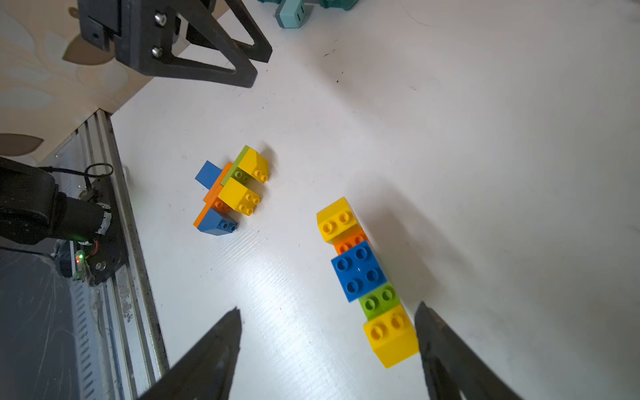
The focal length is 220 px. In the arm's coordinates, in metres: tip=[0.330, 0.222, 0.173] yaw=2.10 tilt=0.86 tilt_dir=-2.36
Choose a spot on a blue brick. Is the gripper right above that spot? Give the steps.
Blue brick: pixel (356, 265)
Going straight down, the gripper lands at: (367, 303)
Error right in the image ~ 0.003 m
Error up in the image ~ 0.029 m
Image right, in the arm's axes = (cos(yaw), sin(yaw)) = (cos(2.10), sin(2.10)) = (-0.505, 0.863)
Image up, in the arm's axes = (-sin(yaw), cos(yaw)) = (-0.863, -0.505)
Move = error right * image right + error up * image up = 0.003 * (-0.505, 0.863) + 0.029 * (-0.863, -0.505) = (-0.027, -0.012) m
Target = tip + move = (0.330, 0.222) + (-0.027, -0.012) = (0.303, 0.210) m
Length of the move = sqrt((-0.027)**2 + (-0.012)**2) = 0.030 m
Lined up (within 0.02 m)? 0.030 >= 0.02, so no
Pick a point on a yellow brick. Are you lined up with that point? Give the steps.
Yellow brick: pixel (390, 331)
Going straight down, the gripper lands at: (367, 303)
Error right in the image ~ 0.024 m
Error up in the image ~ -0.013 m
Image right, in the arm's axes = (cos(yaw), sin(yaw)) = (cos(2.10), sin(2.10)) = (-0.505, 0.863)
Image up, in the arm's axes = (-sin(yaw), cos(yaw)) = (-0.863, -0.505)
Move = error right * image right + error up * image up = 0.024 * (-0.505, 0.863) + (-0.013) * (-0.863, -0.505) = (-0.001, 0.027) m
Target = tip + move = (0.330, 0.222) + (-0.001, 0.027) = (0.329, 0.249) m
Length of the move = sqrt((-0.001)**2 + 0.027**2) = 0.027 m
Lined up (within 0.02 m)? 0.027 >= 0.02, so no
